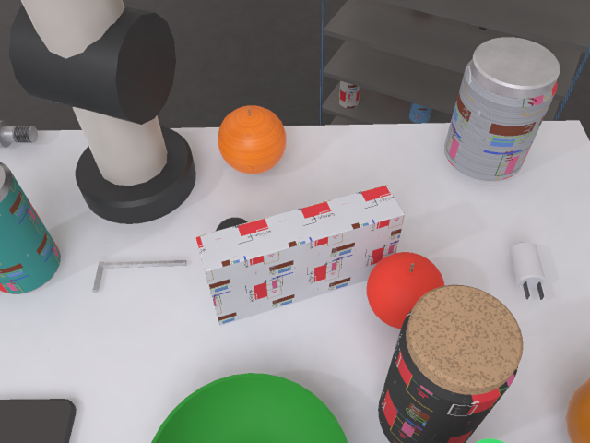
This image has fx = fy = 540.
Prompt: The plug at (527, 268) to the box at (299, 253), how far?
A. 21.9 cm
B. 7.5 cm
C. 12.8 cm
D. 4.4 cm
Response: A

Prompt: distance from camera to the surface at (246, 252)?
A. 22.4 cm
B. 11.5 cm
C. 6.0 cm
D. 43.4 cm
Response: D

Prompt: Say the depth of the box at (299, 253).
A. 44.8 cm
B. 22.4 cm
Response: A

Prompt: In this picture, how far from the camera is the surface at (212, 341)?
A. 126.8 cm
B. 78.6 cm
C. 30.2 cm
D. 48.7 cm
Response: D

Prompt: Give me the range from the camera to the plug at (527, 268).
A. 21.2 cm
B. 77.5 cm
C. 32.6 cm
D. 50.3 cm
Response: D

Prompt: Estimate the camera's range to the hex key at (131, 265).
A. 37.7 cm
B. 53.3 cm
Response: B

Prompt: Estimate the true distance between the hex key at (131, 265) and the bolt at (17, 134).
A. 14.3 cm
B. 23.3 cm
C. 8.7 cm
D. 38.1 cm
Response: B

